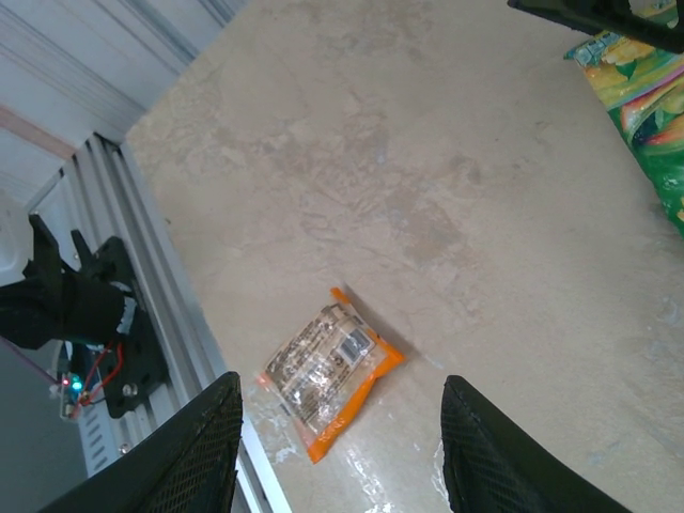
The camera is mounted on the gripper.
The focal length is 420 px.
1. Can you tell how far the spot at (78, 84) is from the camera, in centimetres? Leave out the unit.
55.9
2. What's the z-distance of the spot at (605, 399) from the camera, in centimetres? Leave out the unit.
22.7
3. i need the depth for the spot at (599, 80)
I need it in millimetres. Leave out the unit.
263
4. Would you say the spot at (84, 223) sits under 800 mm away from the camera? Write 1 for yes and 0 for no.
1
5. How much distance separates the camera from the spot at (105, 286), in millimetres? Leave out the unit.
409
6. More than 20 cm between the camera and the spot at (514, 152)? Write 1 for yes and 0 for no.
1
